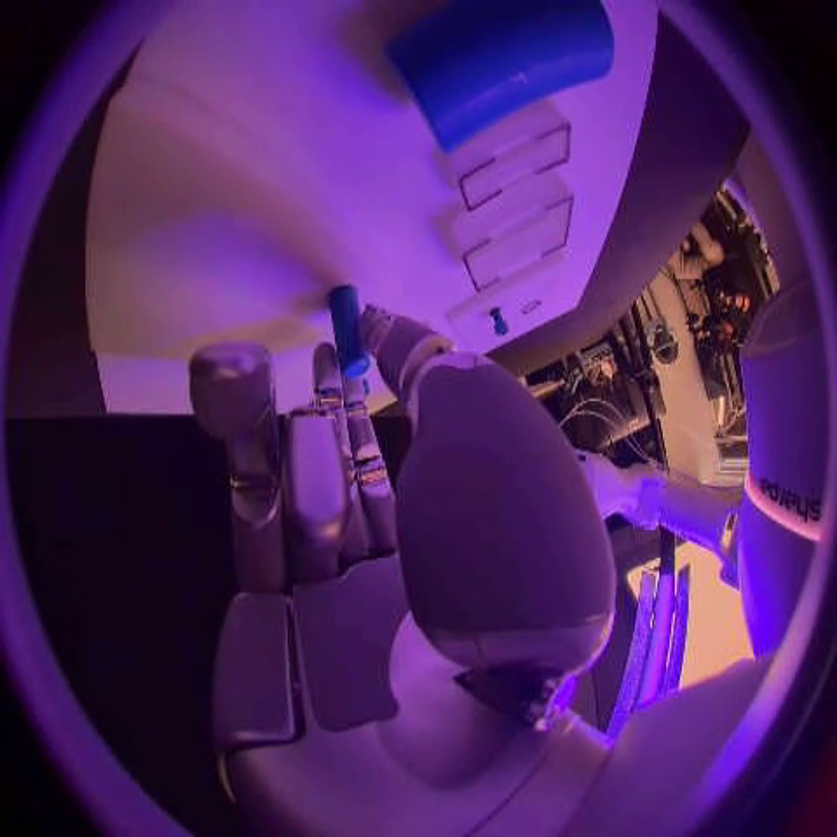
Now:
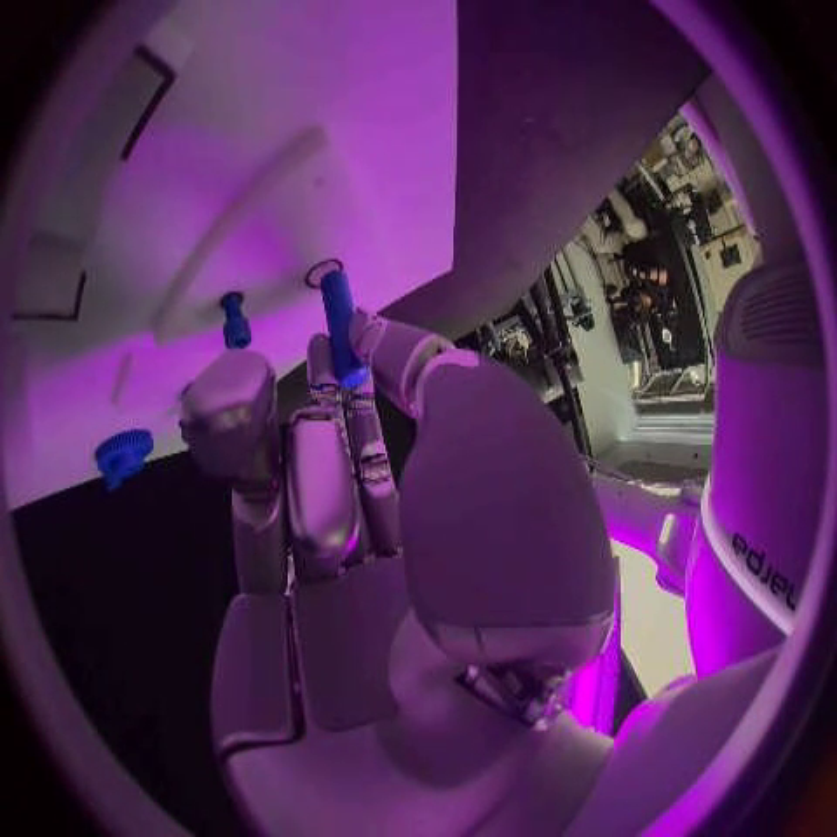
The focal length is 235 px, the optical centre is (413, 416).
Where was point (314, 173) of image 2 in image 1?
[551, 262]
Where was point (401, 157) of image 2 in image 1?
[578, 257]
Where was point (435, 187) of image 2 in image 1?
[584, 267]
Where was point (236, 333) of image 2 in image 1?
[502, 323]
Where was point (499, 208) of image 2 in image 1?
[608, 271]
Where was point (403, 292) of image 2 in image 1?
[547, 318]
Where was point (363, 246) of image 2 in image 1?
[547, 292]
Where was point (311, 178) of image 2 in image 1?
[549, 263]
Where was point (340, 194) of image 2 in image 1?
[554, 270]
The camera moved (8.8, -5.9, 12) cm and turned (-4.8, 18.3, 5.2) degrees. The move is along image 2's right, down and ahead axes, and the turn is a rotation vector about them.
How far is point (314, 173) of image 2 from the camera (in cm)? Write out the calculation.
In image 1: (551, 262)
Lens distortion: too large to triangulate
Estimated depth ≈ 6.3 cm
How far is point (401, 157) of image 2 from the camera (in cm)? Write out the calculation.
In image 1: (578, 257)
Lens distortion: too large to triangulate
Estimated depth ≈ 7.5 cm
